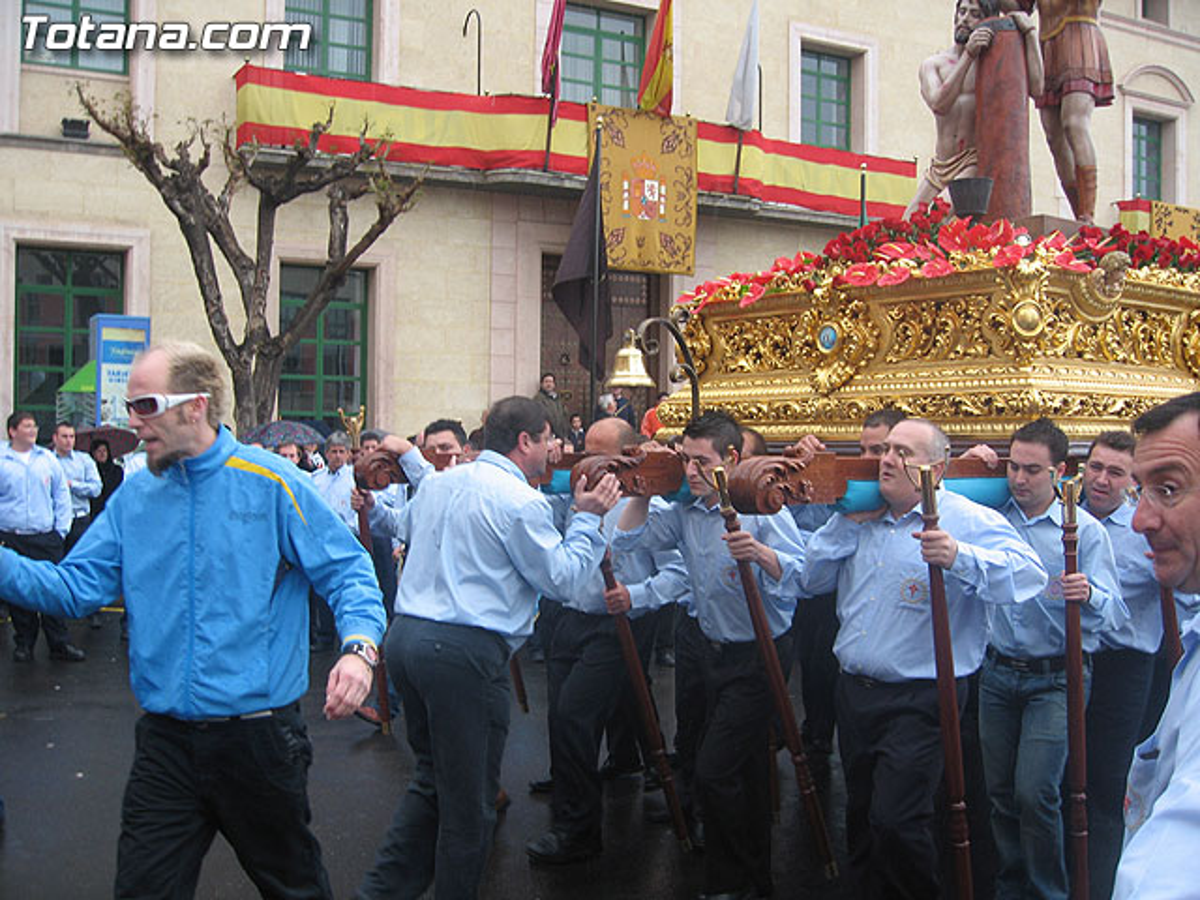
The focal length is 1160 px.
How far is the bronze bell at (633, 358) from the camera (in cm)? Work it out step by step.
Endpoints: (630, 328), (630, 388)
Real size ≈ 36.0 cm
Size in pixels = 388 − 328 = 60 px
Distance = focal length × real size / size in pixels = 1160 × 36.0 / 60 = 696.0 cm
